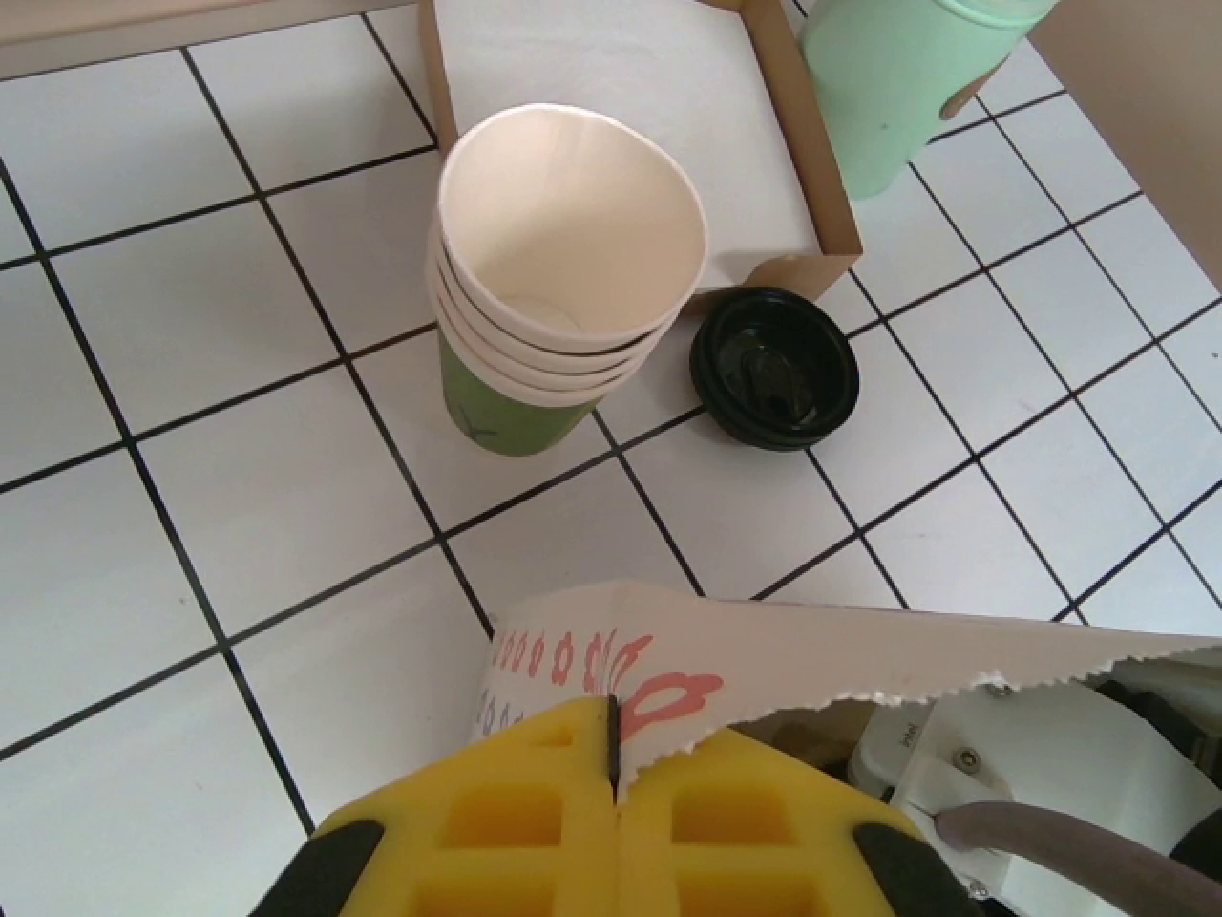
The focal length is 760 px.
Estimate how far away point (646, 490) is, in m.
0.386
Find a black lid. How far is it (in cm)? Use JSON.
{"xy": [774, 367], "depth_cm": 41.0}
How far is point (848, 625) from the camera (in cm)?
8.3
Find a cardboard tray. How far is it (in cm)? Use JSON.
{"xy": [808, 276], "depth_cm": 41.1}
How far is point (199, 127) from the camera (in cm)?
38.5
